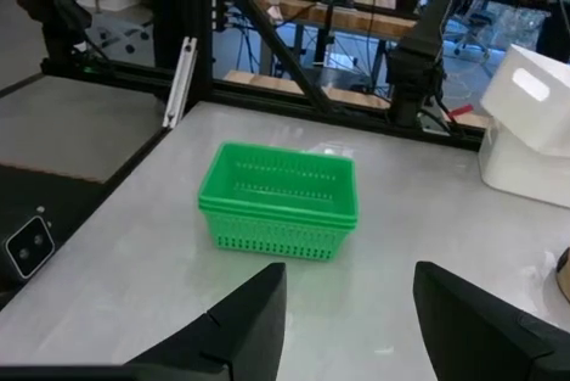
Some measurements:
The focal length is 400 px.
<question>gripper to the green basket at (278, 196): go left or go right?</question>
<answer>Looks like left.</answer>
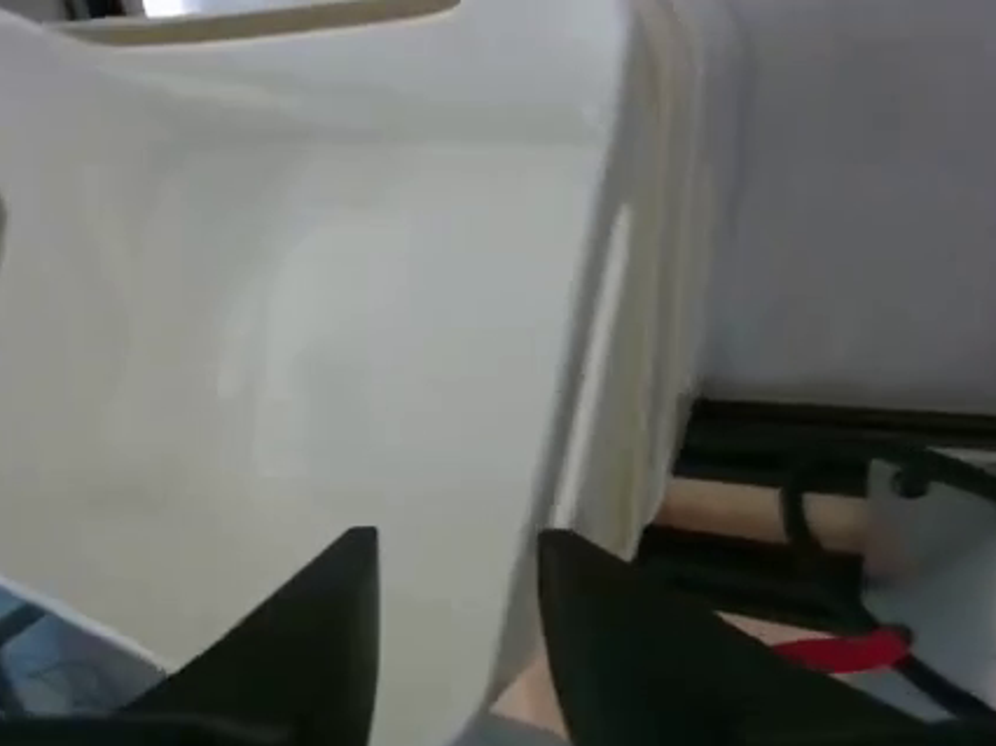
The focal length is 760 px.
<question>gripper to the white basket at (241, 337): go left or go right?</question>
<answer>Looks like left.</answer>
